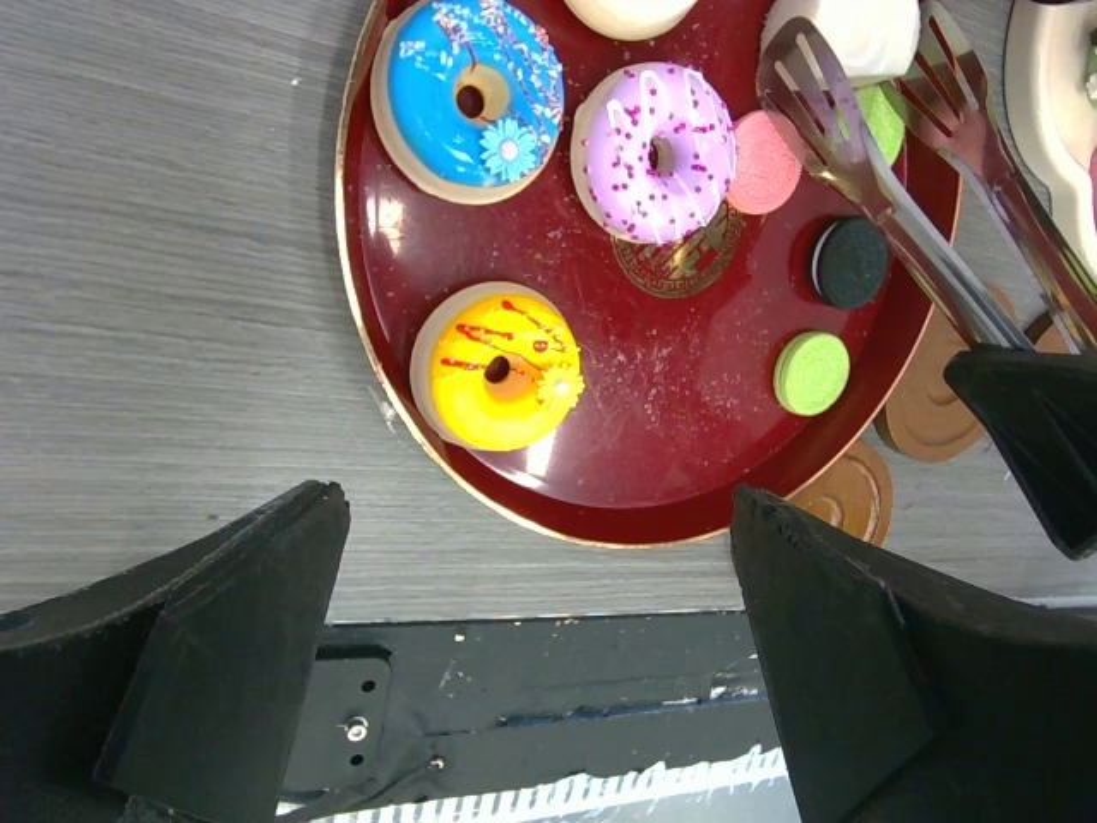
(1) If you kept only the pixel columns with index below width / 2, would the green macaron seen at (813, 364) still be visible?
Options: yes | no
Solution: no
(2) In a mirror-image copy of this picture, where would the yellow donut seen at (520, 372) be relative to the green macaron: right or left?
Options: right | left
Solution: right
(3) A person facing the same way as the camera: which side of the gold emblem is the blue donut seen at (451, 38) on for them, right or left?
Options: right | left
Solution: left
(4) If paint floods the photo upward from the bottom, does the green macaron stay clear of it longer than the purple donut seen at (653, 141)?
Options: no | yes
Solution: no
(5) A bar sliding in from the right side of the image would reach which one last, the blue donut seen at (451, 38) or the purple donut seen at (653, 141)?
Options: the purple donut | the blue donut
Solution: the blue donut
